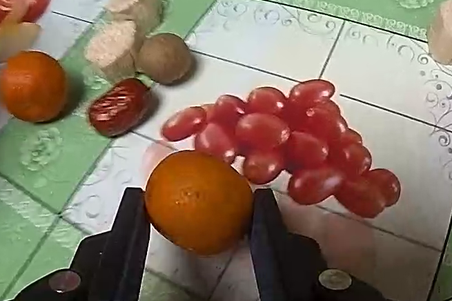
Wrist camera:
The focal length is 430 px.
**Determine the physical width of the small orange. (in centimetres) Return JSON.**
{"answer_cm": 3.0}

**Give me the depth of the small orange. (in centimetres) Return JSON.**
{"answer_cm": 10.4}

